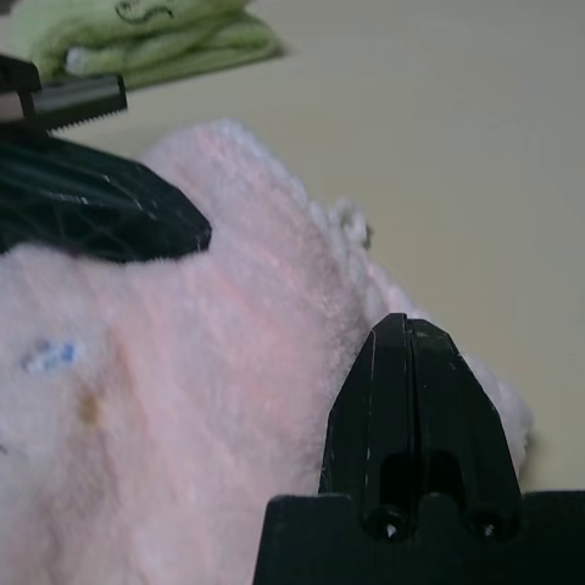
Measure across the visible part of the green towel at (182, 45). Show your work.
Real span ≈ 18.8 cm
Opposite edges: (10, 45), (282, 45)
Span in pixels = 282 − 10 = 272 px
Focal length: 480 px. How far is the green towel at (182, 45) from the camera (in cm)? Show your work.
Distance from the camera = focal length × real span ÷ span in pixels = 480 × 18.8 ÷ 272 = 33.2 cm
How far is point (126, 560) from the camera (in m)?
0.087
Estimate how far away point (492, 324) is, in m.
0.173
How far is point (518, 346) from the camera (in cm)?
16.5
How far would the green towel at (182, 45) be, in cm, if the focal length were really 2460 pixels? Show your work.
Distance from the camera = focal length × real span ÷ span in pixels = 2460 × 18.8 ÷ 272 = 170.0 cm
